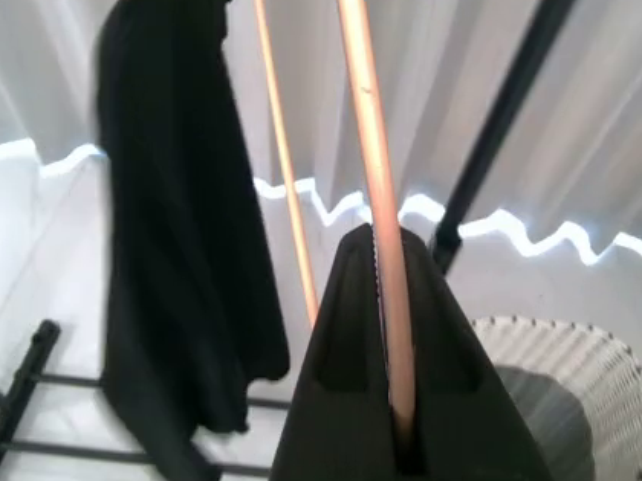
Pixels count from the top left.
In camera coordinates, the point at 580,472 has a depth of 0.76 meters.
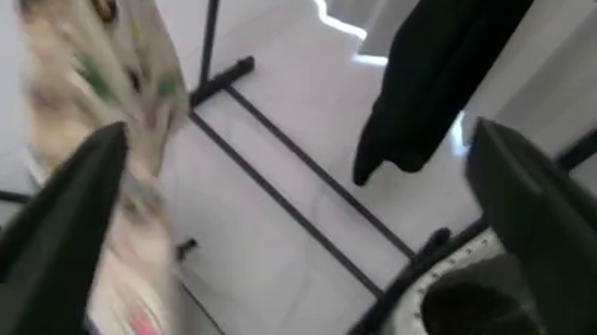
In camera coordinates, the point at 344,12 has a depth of 1.57 meters.
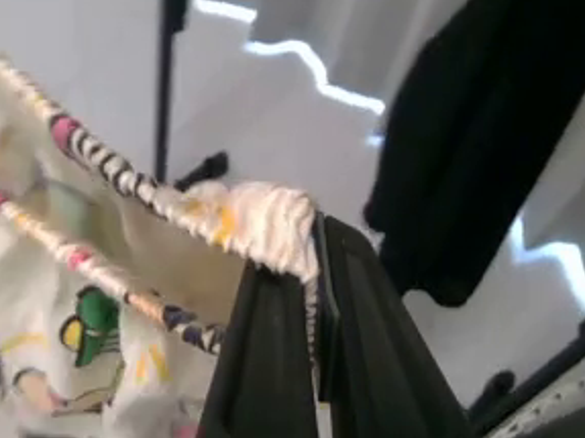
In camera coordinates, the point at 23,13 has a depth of 1.55 meters.
